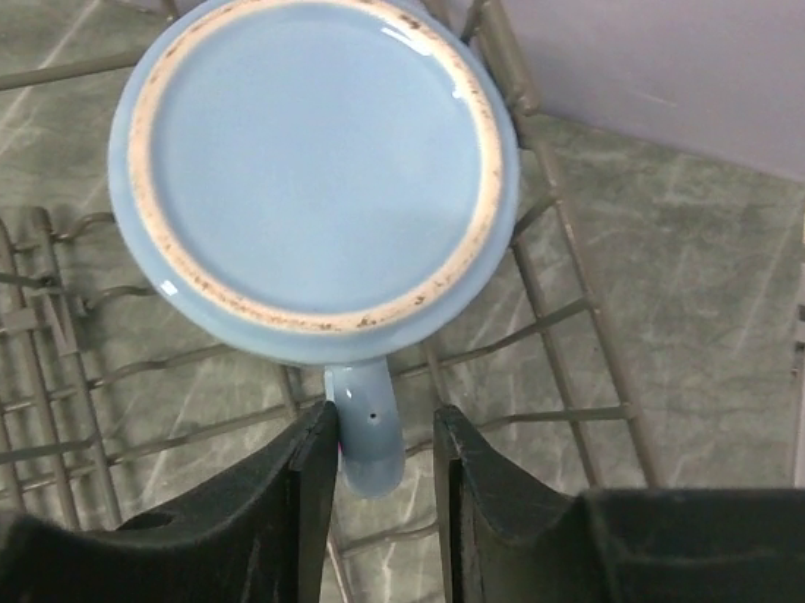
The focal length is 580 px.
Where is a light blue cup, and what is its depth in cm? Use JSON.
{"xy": [313, 164], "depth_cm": 13.7}
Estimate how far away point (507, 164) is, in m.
0.14
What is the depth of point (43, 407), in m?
0.21
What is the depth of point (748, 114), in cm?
22.6
